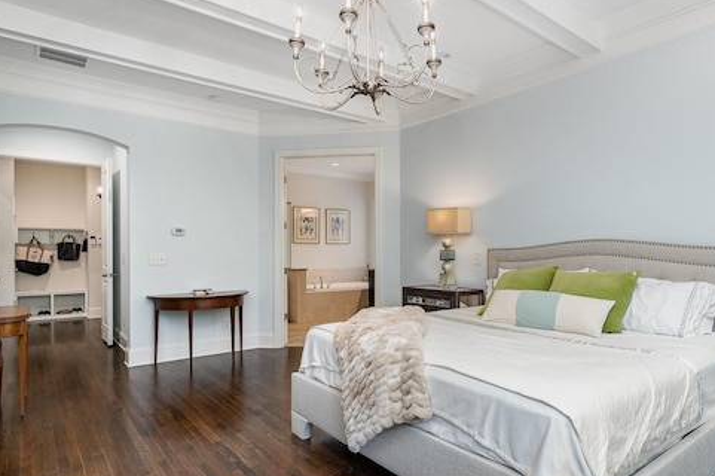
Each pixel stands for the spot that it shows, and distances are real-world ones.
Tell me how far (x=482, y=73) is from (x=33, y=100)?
4.06m

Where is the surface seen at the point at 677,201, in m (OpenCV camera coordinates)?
(2.17, -0.24, 3.11)

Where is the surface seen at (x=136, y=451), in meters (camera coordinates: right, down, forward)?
(-1.29, 1.25, 2.72)

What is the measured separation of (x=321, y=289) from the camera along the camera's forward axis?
8.00m

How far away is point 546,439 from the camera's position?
1.48m

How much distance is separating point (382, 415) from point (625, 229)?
2456 millimetres

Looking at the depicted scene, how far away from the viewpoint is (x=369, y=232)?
31.4 ft

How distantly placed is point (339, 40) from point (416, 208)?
2129mm

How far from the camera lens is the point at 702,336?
256 cm

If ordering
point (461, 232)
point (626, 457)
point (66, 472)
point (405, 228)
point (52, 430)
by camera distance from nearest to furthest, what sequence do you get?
1. point (626, 457)
2. point (66, 472)
3. point (52, 430)
4. point (461, 232)
5. point (405, 228)

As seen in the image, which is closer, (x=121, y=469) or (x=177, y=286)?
(x=121, y=469)

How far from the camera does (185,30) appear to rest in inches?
144

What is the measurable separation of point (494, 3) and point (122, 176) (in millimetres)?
4192

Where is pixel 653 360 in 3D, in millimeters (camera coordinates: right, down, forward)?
(1301, 540, 1981)

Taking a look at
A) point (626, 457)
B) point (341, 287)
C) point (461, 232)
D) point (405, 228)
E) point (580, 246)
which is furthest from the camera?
point (341, 287)

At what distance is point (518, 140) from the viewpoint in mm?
4195

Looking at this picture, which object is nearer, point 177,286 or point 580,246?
point 580,246

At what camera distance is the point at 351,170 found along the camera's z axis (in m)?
8.59

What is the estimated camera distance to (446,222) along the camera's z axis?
456cm

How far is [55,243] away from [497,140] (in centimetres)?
777

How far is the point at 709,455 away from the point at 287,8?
3553 millimetres

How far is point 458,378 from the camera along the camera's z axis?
1.88 meters
